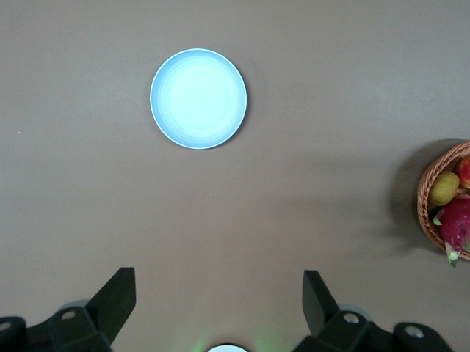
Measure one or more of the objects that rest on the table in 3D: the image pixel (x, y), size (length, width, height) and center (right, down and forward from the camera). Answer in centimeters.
light blue plate: [198, 97]; [19.4, 19.2, 1.9]; [-7.5, -15.8, 59.6] cm

